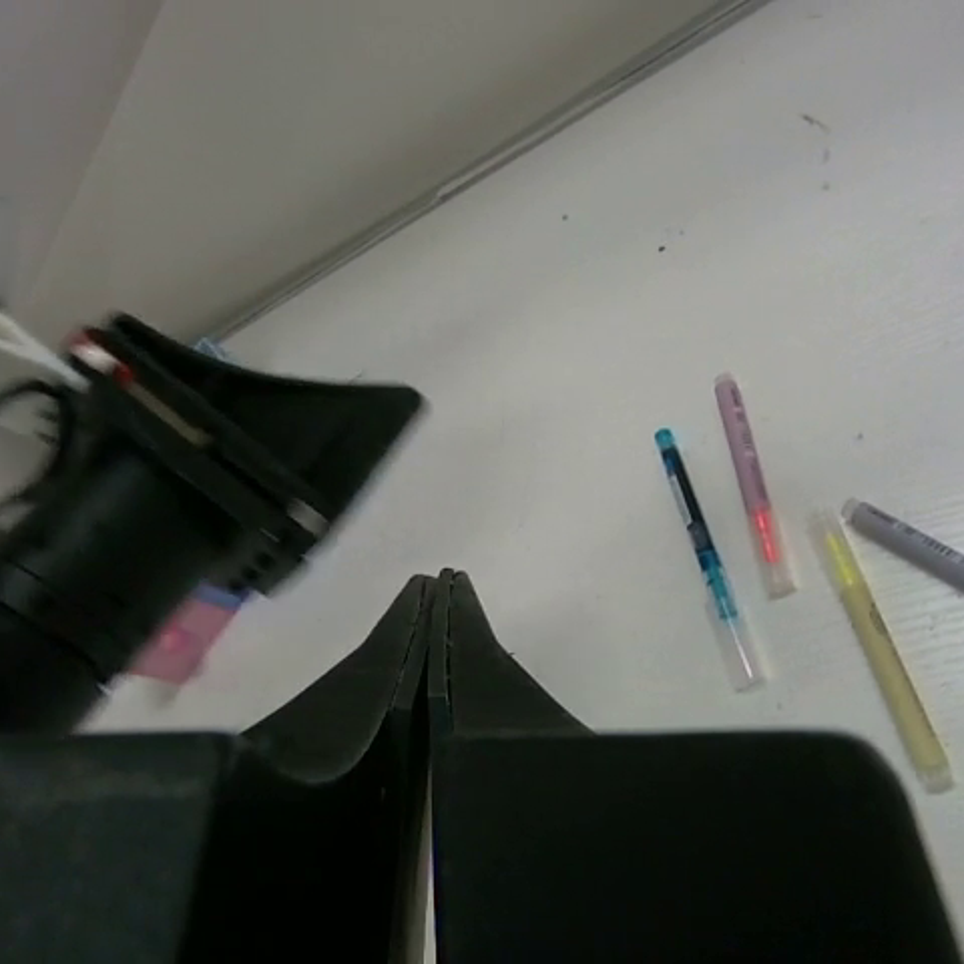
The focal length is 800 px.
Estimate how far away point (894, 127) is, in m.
0.41
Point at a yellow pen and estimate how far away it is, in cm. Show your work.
Position in the image: (922, 748)
Opposite edges: (817, 514), (943, 790)
Apparent size = sqrt((943 - 817)**2 + (790 - 514)**2) = 303 px
True size ~ 12.1 cm
Distance from the camera = focal length * true size / apparent size = 800 * 12.1 / 303 = 31.9 cm
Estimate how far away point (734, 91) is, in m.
0.50
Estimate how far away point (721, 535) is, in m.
0.39
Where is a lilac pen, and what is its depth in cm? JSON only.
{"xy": [768, 541], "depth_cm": 36.1}
